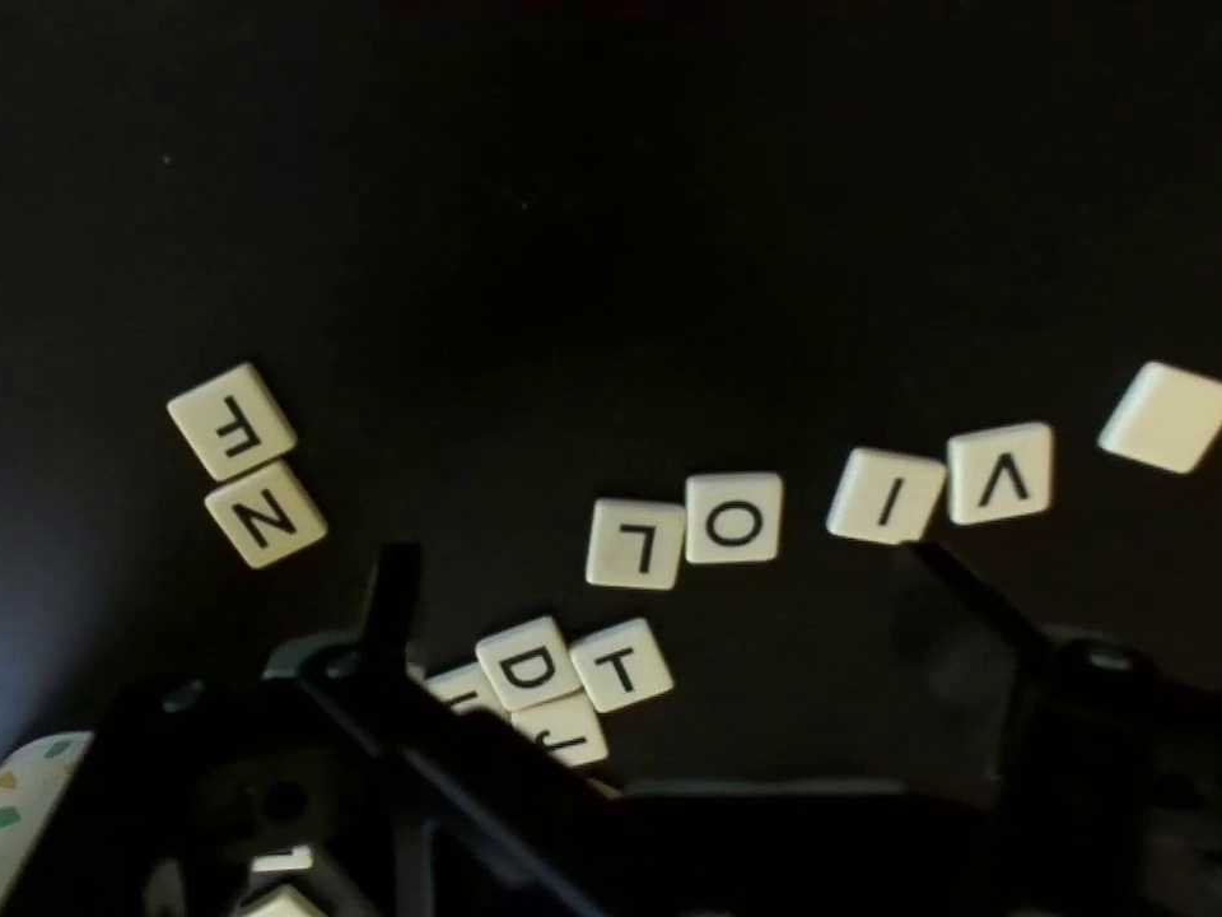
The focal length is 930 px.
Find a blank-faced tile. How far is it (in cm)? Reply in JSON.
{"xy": [1171, 418], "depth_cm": 18.4}
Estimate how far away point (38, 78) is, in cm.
16.2
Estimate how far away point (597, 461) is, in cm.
19.2
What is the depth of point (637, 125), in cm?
16.5
